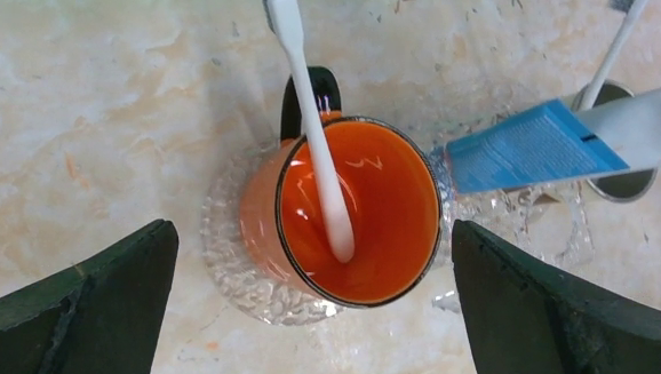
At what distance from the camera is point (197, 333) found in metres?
0.281

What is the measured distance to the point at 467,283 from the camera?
13.6 cm

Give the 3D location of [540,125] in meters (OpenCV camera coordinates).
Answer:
(0.087, -0.026, 0.208)

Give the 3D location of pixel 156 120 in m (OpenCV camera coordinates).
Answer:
(-0.102, -0.039, 0.285)

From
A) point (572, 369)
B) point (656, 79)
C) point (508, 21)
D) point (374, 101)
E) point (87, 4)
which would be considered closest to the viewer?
point (572, 369)

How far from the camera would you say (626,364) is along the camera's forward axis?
0.069 metres

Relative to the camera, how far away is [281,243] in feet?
0.703

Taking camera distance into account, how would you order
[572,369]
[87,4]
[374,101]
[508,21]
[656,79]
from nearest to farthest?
[572,369] → [87,4] → [374,101] → [508,21] → [656,79]

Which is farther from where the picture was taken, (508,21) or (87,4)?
(508,21)

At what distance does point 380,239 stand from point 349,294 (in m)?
0.053

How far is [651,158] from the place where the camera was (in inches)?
8.88

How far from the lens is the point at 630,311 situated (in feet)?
0.275

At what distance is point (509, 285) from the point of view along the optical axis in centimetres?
10.8

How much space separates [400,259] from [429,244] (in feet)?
0.060

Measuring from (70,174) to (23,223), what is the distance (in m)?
0.034

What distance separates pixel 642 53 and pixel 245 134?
394mm

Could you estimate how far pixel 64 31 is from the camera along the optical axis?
26.9cm

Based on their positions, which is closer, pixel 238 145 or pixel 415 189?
pixel 415 189

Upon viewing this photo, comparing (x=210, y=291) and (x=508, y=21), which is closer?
(x=210, y=291)

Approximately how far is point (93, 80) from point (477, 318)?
0.801 ft

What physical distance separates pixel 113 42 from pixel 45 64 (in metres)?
0.039

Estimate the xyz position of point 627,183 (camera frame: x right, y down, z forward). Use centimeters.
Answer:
(18.3, -0.2, 31.1)

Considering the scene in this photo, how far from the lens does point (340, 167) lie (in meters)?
0.274
